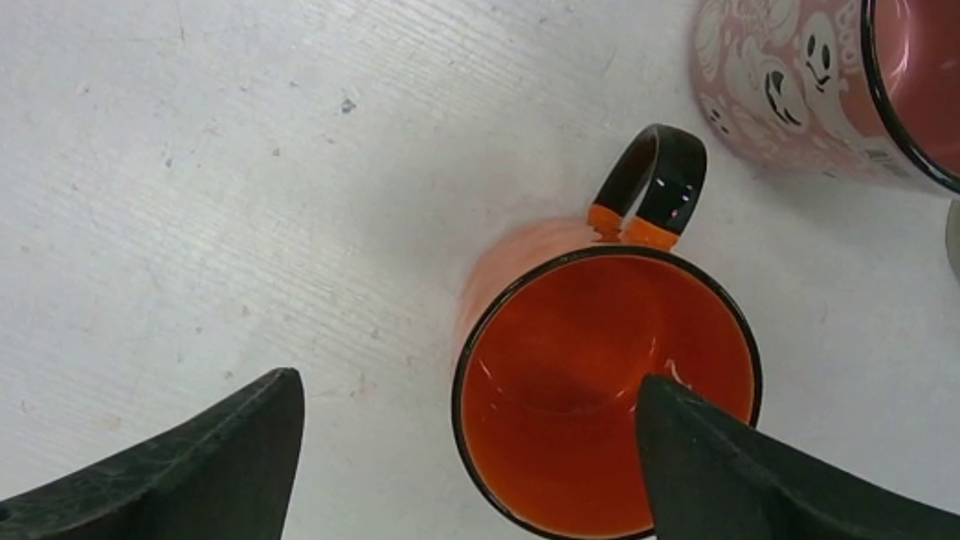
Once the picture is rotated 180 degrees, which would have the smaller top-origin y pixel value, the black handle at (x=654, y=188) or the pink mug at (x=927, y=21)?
The black handle
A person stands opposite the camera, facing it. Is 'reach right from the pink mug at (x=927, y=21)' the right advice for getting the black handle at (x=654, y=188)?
Yes
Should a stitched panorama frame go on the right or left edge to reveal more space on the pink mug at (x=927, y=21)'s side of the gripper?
Right
